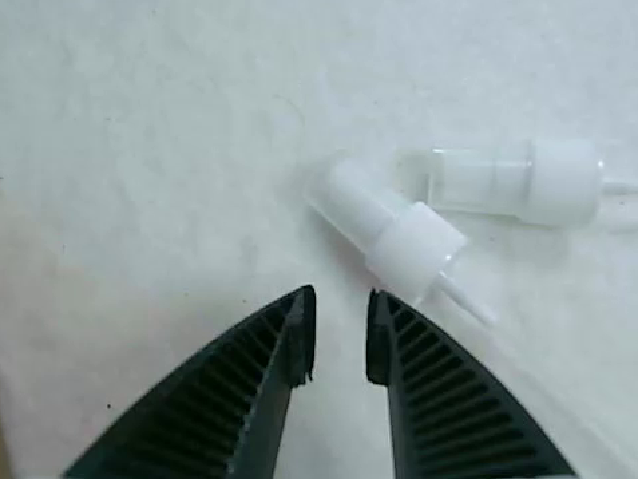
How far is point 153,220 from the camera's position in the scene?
18.3cm

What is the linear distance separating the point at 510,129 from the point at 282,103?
6.9 centimetres

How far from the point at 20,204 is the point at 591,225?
16.9cm

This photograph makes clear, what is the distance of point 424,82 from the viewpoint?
18.4 centimetres

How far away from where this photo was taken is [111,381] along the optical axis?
0.558 ft

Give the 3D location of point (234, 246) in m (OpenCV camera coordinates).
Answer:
(-0.024, 0.002, 0.177)

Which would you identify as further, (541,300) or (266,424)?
(541,300)

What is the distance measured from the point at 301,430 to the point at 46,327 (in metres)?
0.08

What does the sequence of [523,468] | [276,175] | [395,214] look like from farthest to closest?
[276,175] > [395,214] > [523,468]

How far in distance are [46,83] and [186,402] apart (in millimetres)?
145

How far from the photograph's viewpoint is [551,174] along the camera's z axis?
14.7 cm

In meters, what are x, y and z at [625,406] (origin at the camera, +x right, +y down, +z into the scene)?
(0.078, 0.042, 0.149)

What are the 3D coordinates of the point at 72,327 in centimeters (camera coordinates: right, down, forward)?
(-7.0, 2.5, 17.6)

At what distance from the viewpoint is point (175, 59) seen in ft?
0.65

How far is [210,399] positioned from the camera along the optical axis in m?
0.10

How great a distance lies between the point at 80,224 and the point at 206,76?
0.06 meters

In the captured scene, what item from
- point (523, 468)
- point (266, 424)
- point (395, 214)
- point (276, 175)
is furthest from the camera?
point (276, 175)

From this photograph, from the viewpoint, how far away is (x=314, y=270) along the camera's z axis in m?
0.17

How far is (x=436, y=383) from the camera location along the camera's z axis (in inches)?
4.20

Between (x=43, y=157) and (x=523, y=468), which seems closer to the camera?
(x=523, y=468)

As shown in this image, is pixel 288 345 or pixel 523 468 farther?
pixel 288 345

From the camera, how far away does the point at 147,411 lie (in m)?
0.10

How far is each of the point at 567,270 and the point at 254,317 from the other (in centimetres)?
8.8
